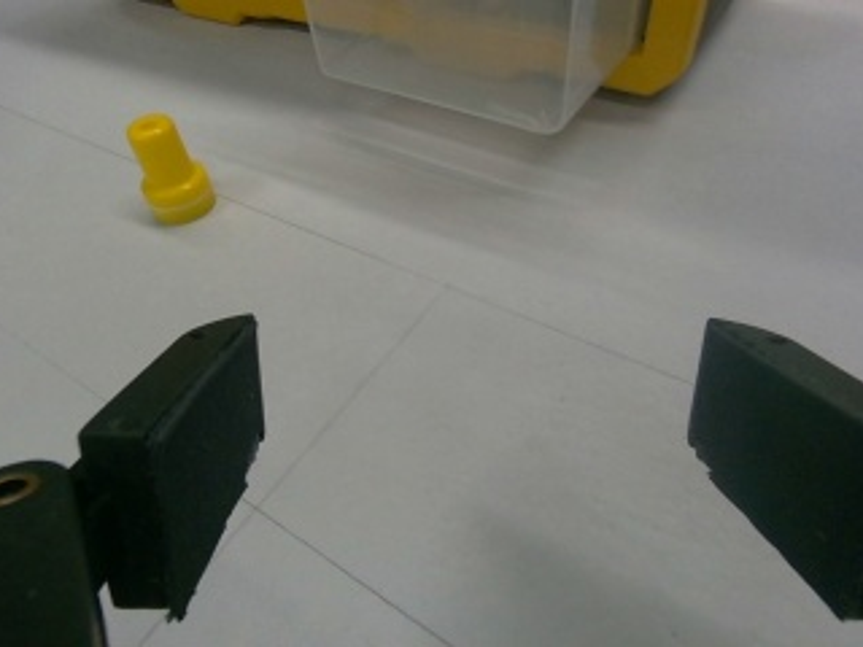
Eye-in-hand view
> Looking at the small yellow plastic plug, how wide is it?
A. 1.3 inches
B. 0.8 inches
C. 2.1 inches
B.
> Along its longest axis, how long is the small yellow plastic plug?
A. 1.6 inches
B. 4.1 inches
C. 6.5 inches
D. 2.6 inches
A.
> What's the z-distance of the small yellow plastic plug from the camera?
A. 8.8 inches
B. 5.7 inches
A.
